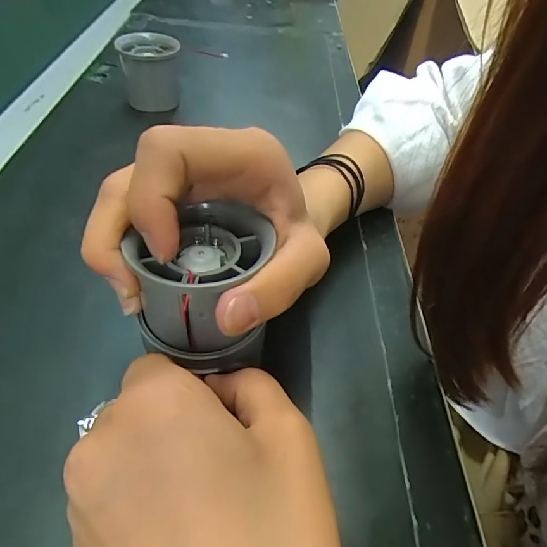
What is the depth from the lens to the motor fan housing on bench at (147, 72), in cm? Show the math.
Opposite edges: (147, 32), (147, 112)
Actual size across the view ~ 7.6 cm
Apparent size = 112 - 32 = 80 px
Focal length ~ 410 px
Distance from the camera = focal length * actual size / apparent size = 410 * 7.6 / 80 = 39.0 cm
